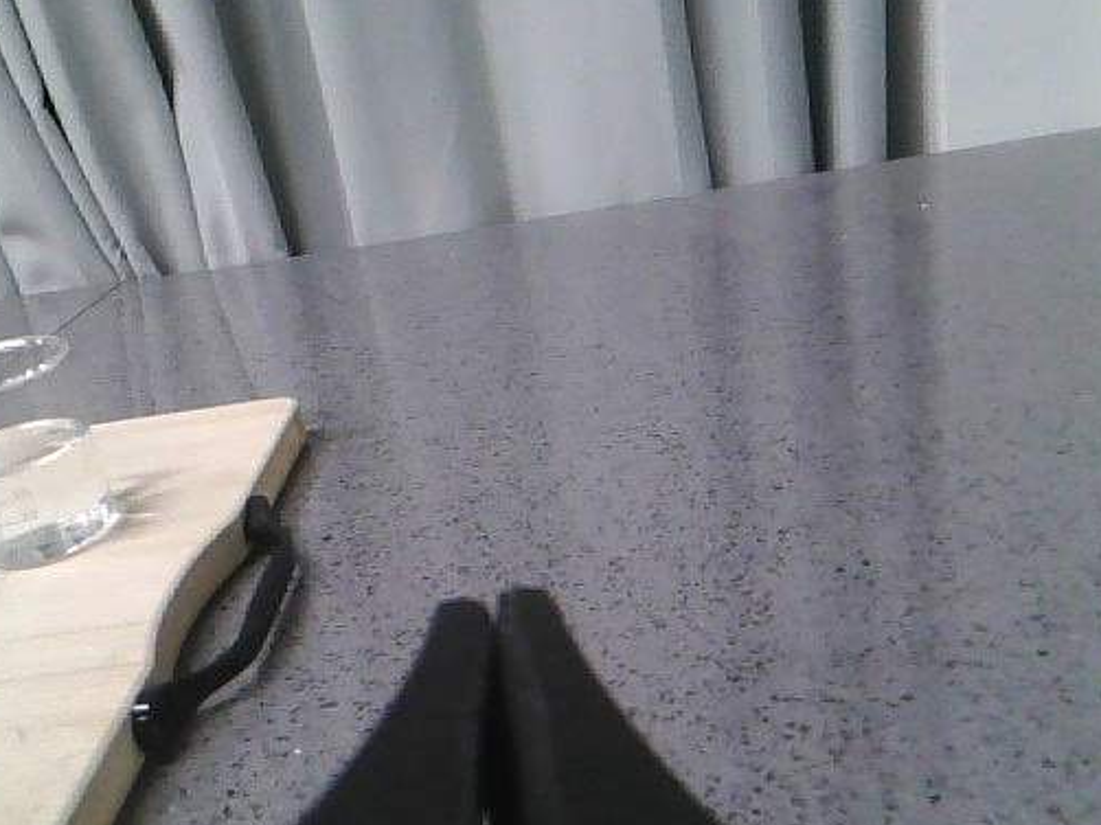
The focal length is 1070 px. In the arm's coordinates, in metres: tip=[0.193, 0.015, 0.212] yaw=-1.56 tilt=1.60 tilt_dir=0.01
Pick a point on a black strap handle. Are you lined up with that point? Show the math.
Black strap handle: at (264, 606)
Going straight down, the gripper lands: below the picture
Offset right in the picture ≈ -0.081 m
Offset up in the picture ≈ 0.160 m
Picture right, in the arm's axes = (cos(yaw), sin(yaw)) = (cos(-1.56), sin(-1.56)) = (0.011, -1.000)
Picture up, in the arm's axes = (-sin(yaw), cos(yaw)) = (1.000, 0.011)
Move = offset right × picture right + offset up × picture up = -0.081 × (0.011, -1.000) + 0.160 × (1.000, 0.011) = (0.159, 0.083) m
Target = tip + move = (0.193, 0.015) + (0.159, 0.083) = (0.352, 0.098) m
Length of the move = √(0.159² + 0.083²) = 0.179 m
Lined up (within 0.02 m)? 0.179 ≥ 0.02, so no
